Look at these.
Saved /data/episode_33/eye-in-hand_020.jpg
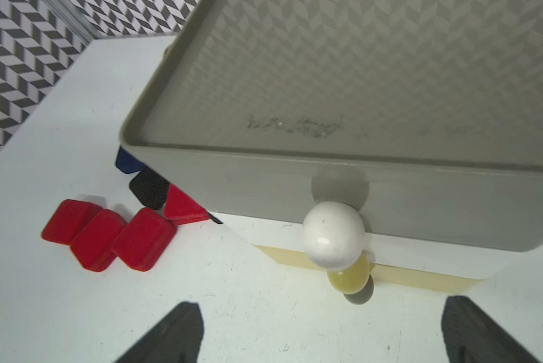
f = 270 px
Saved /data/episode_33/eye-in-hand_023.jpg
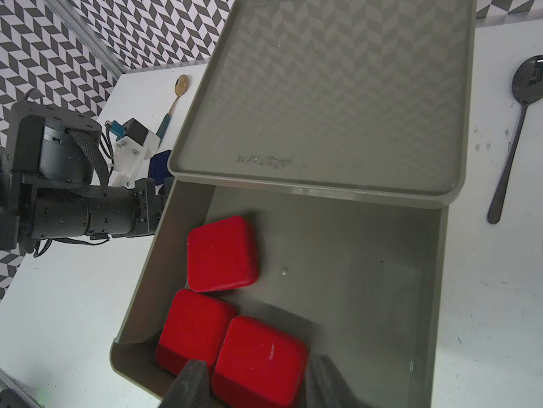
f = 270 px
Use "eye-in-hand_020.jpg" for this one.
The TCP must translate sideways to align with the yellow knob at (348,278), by 2.2 centimetres to the right.
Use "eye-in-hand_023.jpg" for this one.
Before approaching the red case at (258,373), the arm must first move 0.7 centimetres to the right and 8.5 centimetres down.
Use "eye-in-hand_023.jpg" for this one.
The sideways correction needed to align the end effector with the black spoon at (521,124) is 32.6 centimetres to the right.
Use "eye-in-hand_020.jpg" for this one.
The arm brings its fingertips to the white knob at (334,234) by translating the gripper 0.7 centimetres to the right, 0.7 centimetres up and 2.7 centimetres forward.
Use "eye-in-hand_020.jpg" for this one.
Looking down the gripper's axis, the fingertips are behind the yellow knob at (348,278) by 6.3 centimetres.
